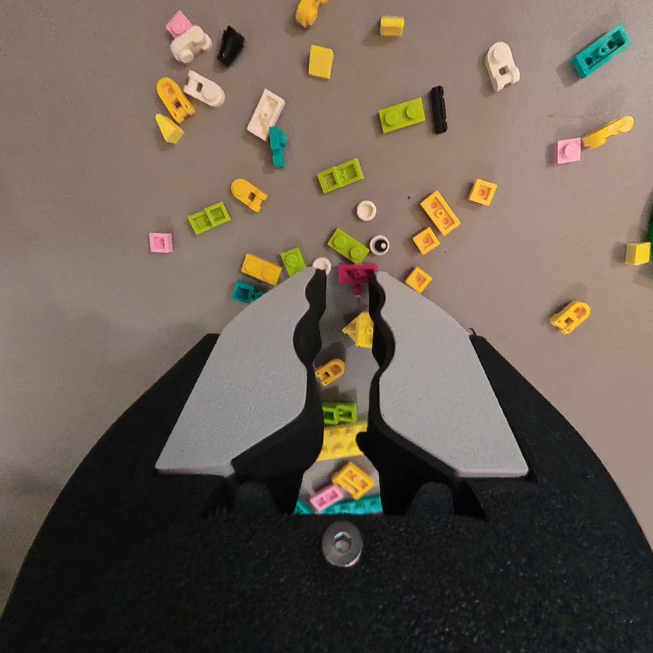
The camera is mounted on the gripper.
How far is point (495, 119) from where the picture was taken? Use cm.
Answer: 12.2
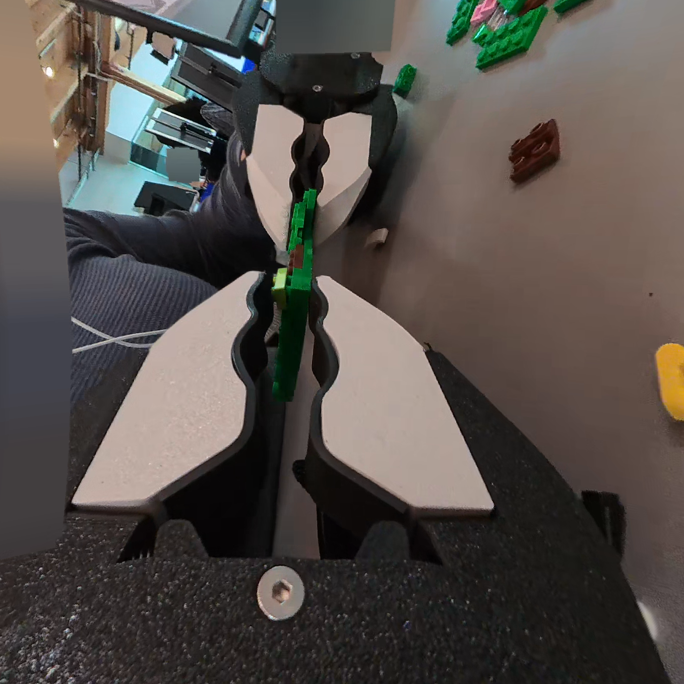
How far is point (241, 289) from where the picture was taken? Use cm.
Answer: 11.1
